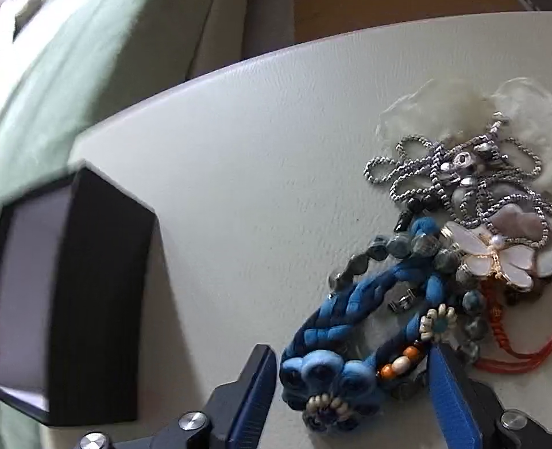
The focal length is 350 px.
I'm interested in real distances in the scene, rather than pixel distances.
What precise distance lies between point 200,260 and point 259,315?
0.044m

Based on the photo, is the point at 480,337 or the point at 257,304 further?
the point at 257,304

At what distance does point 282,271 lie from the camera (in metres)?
0.155

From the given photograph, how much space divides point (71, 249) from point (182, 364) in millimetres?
74

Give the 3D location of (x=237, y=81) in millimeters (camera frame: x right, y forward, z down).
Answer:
(-28, 218, -92)

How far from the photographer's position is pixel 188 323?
16.4cm

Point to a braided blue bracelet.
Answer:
[343, 327]

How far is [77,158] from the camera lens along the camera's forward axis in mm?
265

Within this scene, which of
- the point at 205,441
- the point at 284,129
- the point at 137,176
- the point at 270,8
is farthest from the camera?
the point at 270,8

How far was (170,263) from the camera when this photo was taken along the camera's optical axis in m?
0.181

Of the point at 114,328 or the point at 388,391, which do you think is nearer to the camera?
the point at 388,391

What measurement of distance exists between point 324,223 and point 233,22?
79.3cm

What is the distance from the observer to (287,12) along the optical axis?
0.990 meters

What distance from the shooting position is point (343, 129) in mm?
172

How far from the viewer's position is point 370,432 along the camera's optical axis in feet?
0.377

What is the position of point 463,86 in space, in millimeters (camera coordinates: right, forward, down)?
(91, 154, -74)

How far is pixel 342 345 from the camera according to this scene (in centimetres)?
11.7

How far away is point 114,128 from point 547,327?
30.3 cm
